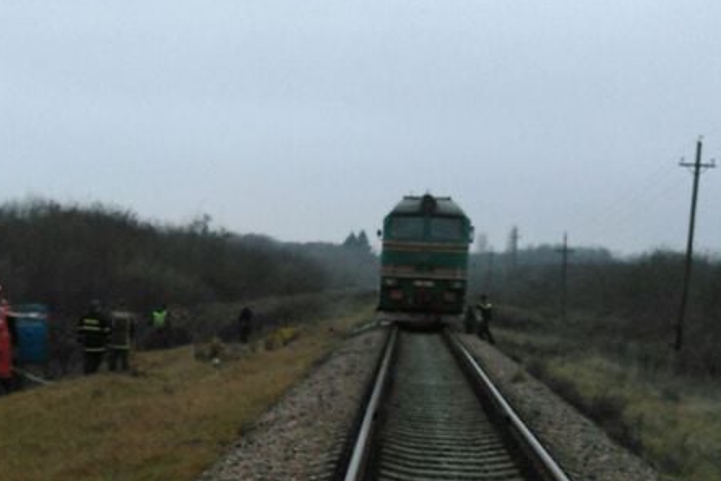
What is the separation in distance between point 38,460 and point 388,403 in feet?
14.5

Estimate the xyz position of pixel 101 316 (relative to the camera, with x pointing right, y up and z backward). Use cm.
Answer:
(-585, -171, -1963)

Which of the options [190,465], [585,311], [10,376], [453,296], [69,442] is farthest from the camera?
[585,311]

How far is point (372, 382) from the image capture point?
40.7 feet

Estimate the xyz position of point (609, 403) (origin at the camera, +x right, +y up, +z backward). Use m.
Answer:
(3.92, -2.57, -13.85)

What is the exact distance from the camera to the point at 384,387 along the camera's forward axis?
12200 mm

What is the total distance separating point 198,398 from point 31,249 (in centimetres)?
3565

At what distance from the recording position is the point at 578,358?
24232 mm

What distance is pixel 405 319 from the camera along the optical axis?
85.0 ft

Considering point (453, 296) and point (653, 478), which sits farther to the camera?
point (453, 296)

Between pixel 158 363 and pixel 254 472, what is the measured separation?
60.1 ft

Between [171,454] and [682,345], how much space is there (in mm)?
32846

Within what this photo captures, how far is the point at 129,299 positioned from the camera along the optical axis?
162 ft

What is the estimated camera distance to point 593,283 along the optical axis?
69263mm

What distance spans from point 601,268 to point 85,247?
41.9 metres

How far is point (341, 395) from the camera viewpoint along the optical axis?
12131mm

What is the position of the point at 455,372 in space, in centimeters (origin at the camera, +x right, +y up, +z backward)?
(170, -237, -1569)

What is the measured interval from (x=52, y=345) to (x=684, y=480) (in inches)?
1054

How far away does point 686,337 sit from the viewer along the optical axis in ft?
135

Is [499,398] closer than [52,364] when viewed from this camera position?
Yes

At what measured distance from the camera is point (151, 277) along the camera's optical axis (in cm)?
5247

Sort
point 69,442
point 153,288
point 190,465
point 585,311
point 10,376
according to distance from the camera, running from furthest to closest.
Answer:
point 585,311 → point 153,288 → point 10,376 → point 69,442 → point 190,465

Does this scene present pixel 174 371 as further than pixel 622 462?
Yes
